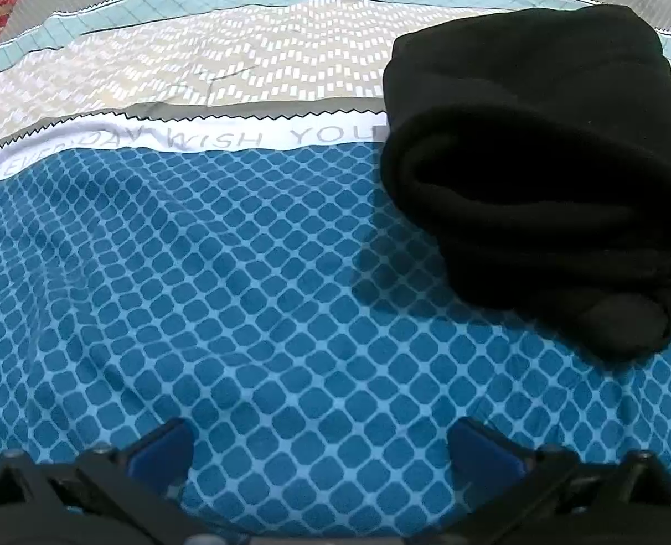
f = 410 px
Camera-to-spot at column 245, row 203 range, in cm? Answer in JSON.
Answer: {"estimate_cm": 20.6}
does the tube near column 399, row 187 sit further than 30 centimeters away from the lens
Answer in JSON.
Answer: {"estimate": null}
is there a patterned bedspread here
Answer in JSON.
Answer: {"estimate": true}
